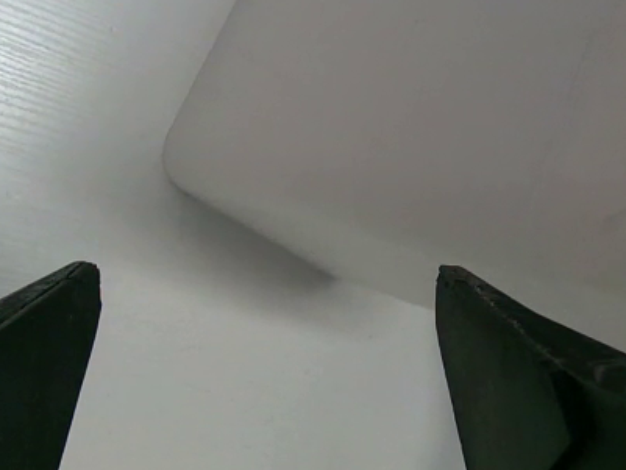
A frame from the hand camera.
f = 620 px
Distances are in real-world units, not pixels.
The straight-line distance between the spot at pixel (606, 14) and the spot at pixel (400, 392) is 16.7 inches.
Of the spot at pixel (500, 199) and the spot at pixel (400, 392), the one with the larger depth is the spot at pixel (400, 392).
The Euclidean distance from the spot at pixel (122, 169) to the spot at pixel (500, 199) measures 8.8 inches.
